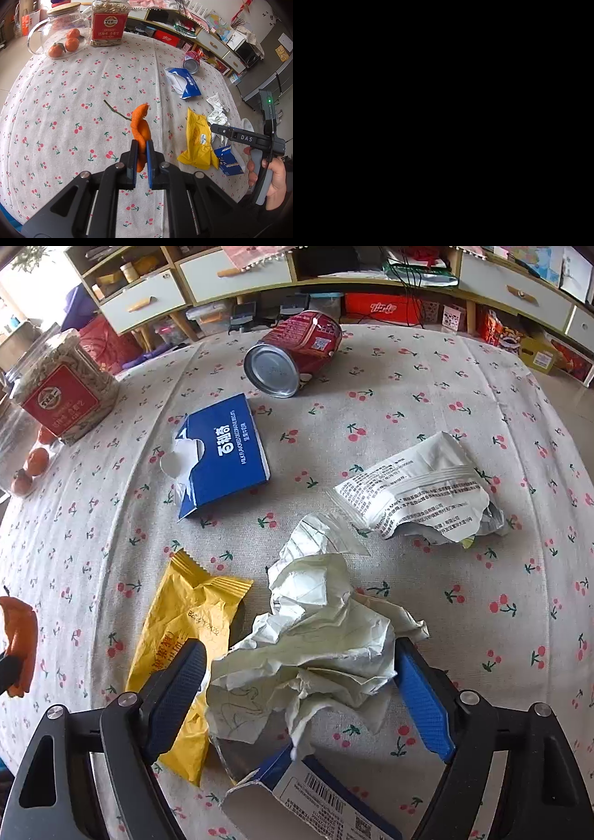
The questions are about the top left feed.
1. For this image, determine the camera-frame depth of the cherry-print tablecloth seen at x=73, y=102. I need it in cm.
Roughly 16.6 cm from the viewpoint.
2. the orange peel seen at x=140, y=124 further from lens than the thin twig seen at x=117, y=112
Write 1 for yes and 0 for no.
0
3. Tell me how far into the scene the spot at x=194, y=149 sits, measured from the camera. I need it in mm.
194 mm, roughly.
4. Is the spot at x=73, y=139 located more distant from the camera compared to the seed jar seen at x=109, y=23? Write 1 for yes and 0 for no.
0
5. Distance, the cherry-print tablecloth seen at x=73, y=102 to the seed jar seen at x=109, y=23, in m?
~0.198 m
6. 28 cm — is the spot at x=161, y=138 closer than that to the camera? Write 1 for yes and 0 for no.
1
